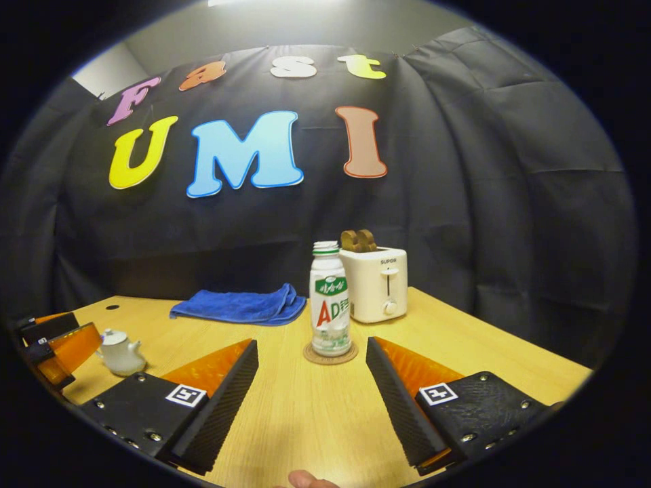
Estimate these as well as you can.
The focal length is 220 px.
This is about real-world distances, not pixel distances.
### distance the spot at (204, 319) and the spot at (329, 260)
approx. 38.2 centimetres

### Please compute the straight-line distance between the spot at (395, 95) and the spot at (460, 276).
approx. 80.4 centimetres

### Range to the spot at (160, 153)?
approx. 50.8 centimetres

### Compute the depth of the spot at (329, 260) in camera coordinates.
approx. 29.1 centimetres

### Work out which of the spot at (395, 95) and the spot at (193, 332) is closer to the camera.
the spot at (193, 332)

